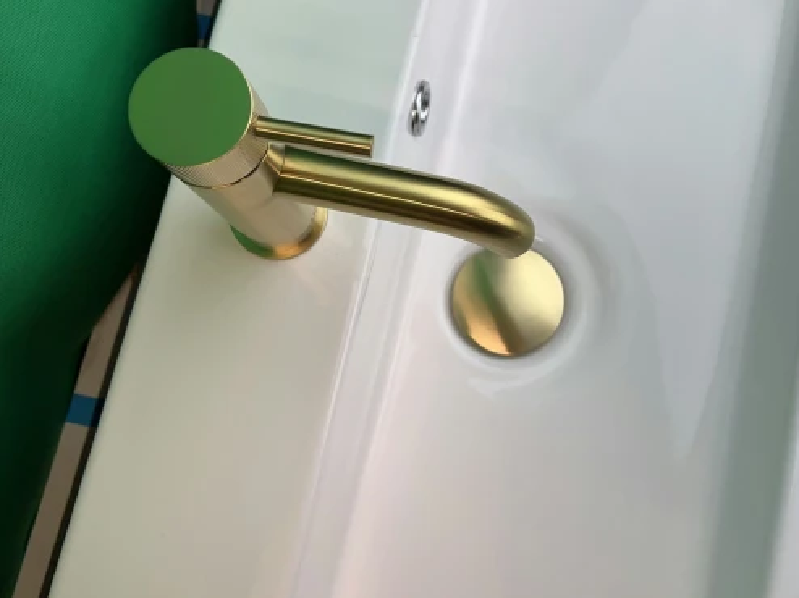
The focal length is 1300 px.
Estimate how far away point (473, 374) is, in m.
0.70
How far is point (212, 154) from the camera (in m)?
0.50
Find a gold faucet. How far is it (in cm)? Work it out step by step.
Location: (300, 172)
Edge pixels: (128, 107), (526, 249)
Size in the image = √((526 − 128)² + (249 − 107)²) = 423 px
Actual size ≈ 16.6 cm
Distance = focal length × actual size ÷ size in the image = 1300 × 16.6 ÷ 423 = 51.0 cm
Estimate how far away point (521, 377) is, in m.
0.70
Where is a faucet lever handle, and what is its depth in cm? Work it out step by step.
Location: (312, 136)
Edge pixels: (253, 125), (372, 147)
Size in the image = √((372 − 253)² + (147 − 125)²) = 121 px
Actual size ≈ 4.9 cm
Distance = focal length × actual size ÷ size in the image = 1300 × 4.9 ÷ 121 = 52.6 cm
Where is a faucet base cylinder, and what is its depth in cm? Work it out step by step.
Location: (287, 248)
Edge pixels: (248, 251), (325, 225)
Size in the image = √((325 − 248)² + (251 − 225)²) = 81 px
Actual size ≈ 3.8 cm
Distance = focal length × actual size ÷ size in the image = 1300 × 3.8 ÷ 81 = 61.0 cm
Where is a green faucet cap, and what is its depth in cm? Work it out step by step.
Location: (191, 107)
Edge pixels: (131, 126), (251, 88)
Size in the image = √((251 − 131)² + (126 − 88)²) = 126 px
Actual size ≈ 4.8 cm
Distance = focal length × actual size ÷ size in the image = 1300 × 4.8 ÷ 126 = 49.5 cm
